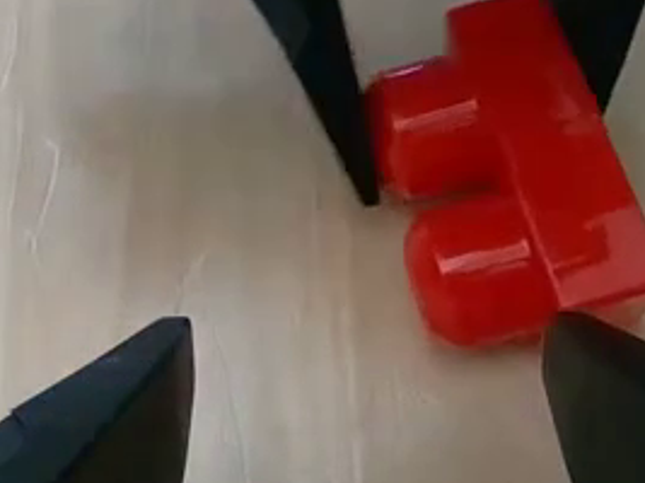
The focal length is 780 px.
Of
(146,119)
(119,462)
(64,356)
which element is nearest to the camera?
(119,462)

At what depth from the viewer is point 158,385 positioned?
8.7 cm

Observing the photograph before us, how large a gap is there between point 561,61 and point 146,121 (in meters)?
0.090

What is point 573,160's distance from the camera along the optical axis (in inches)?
5.30

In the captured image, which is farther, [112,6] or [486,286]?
[112,6]

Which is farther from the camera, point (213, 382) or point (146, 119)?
point (146, 119)

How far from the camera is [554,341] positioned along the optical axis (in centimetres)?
10.6

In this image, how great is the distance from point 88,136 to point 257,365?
0.217 feet

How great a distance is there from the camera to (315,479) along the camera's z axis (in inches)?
5.70

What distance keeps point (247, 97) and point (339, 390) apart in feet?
0.231

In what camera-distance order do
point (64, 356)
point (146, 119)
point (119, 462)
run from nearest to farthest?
point (119, 462), point (64, 356), point (146, 119)

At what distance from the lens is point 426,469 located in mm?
145

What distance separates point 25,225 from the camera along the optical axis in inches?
6.52

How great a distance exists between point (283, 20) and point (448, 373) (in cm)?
7.3

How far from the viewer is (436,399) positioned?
0.151 metres

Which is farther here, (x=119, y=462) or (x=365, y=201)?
(x=365, y=201)

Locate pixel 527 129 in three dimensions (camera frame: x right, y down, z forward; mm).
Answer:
(36, -20, 138)

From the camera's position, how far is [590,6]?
14.0 centimetres

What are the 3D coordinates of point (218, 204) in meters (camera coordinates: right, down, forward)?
(-0.023, -0.008, 0.168)

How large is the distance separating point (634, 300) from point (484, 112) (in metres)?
0.041

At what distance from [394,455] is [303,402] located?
0.065 ft

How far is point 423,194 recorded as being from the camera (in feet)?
0.506

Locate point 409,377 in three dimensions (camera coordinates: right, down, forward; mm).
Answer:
(17, 26, 152)
